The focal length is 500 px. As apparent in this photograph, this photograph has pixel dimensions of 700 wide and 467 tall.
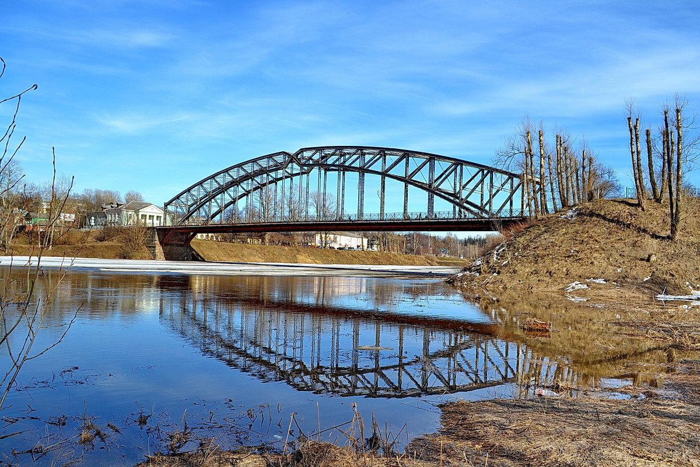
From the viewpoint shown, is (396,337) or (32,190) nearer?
(32,190)

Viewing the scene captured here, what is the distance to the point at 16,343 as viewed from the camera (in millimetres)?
10578

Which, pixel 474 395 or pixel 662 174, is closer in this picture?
pixel 474 395

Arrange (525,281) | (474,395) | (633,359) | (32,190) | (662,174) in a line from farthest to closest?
1. (662,174)
2. (525,281)
3. (633,359)
4. (474,395)
5. (32,190)

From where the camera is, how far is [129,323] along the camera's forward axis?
1426cm

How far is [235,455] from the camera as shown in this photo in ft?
17.4

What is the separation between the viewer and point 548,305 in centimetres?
2330

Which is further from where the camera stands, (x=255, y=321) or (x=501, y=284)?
(x=501, y=284)

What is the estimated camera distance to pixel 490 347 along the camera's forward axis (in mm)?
12234

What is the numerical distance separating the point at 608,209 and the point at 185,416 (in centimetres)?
3846

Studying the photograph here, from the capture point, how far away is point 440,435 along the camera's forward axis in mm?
6137

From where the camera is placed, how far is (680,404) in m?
7.36

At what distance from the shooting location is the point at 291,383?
8422mm

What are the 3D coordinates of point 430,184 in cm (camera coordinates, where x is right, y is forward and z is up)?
(1225, 7638, 744)

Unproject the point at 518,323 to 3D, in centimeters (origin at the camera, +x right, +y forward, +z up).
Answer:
(565, 1680, -301)

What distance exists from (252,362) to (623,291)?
24.7 meters

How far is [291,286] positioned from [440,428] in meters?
26.3

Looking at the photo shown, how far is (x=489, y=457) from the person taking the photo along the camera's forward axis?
5.39 metres

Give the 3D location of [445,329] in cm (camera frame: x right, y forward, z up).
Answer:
(291, 1519, -291)

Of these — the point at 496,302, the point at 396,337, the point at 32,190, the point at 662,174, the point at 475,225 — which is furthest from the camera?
the point at 475,225

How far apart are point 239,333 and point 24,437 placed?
7463 millimetres

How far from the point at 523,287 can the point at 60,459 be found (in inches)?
1194

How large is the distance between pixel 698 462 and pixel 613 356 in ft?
22.0
